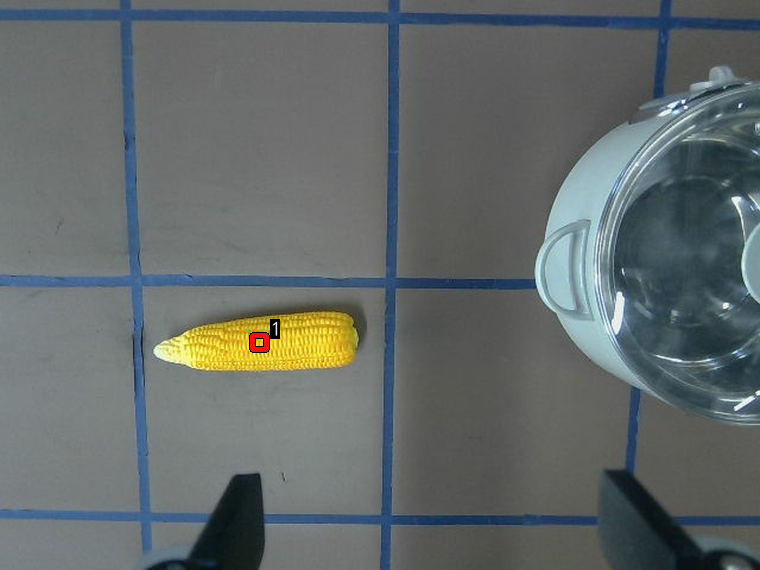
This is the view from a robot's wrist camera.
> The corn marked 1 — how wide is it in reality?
Approximately 0.048 m.
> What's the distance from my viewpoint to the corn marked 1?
The depth is 0.480 m.
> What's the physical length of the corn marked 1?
It's about 0.187 m long.
